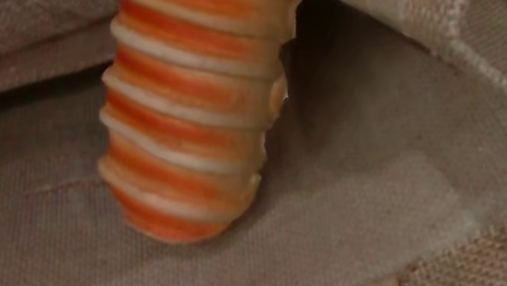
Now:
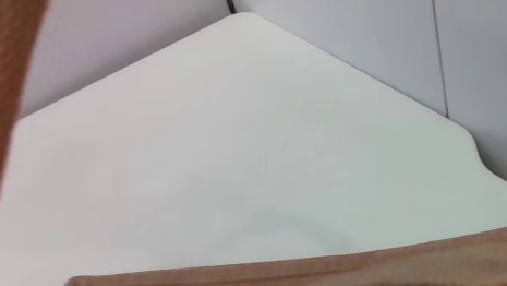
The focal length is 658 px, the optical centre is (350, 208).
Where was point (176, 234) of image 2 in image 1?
out of view
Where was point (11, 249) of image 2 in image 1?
out of view
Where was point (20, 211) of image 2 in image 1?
out of view
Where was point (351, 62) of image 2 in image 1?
out of view
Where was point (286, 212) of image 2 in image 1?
out of view
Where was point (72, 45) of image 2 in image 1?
out of view
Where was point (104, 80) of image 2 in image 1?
out of view
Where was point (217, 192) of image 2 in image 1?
out of view
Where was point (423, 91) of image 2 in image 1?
out of view
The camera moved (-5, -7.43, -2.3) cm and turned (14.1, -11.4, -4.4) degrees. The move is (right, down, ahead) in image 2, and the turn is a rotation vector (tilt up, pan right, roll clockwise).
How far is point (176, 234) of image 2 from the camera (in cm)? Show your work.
Same point in image 1: out of view, so can't triangulate
Depth ≈ 48.8 cm
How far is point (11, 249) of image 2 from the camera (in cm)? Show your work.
Same point in image 1: out of view, so can't triangulate
Depth ≈ 51.7 cm
